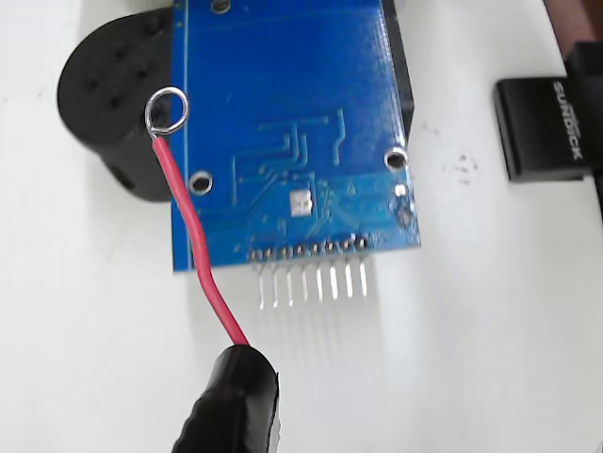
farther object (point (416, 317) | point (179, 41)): point (416, 317)
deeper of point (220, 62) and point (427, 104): point (427, 104)
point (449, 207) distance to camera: 30.7 cm
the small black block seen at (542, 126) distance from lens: 30.1 cm
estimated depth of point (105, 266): 31.2 cm
